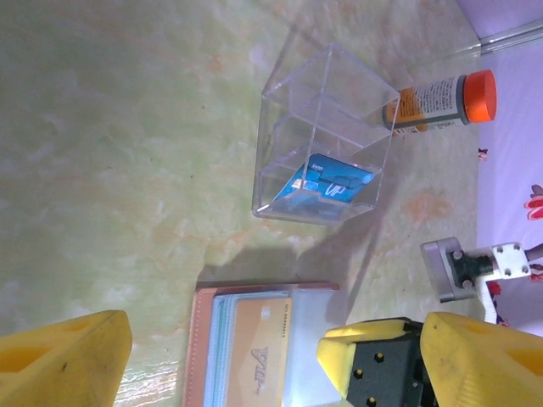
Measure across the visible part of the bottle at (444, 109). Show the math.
Actual size ≈ 4.9 cm
Edges: (440, 80), (447, 126)
Size in the image = sqrt((447 - 440)^2 + (126 - 80)^2) = 47 px
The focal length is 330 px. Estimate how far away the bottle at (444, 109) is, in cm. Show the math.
Distance from the camera = focal length * actual size / size in the image = 330 * 4.9 / 47 = 34.4 cm
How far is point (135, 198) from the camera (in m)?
0.19
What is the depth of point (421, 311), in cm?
48.1
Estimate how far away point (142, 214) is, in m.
0.19
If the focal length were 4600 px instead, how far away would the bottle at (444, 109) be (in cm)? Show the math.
Distance from the camera = focal length * actual size / size in the image = 4600 * 4.9 / 47 = 479.6 cm
